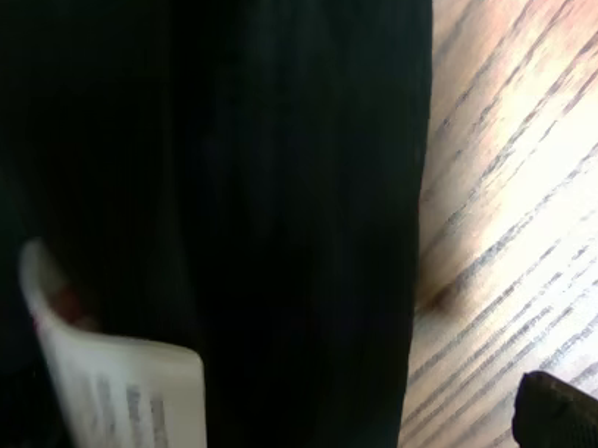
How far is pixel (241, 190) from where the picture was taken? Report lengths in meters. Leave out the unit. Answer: 0.102
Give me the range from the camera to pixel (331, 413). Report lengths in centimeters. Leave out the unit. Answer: 12.0
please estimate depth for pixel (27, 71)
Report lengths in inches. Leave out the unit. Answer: 3.7
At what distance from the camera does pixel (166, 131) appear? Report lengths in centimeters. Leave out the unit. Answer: 9.8
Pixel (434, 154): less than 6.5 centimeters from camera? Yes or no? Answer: no
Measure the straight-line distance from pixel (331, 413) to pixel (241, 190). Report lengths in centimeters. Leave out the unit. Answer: 6.1
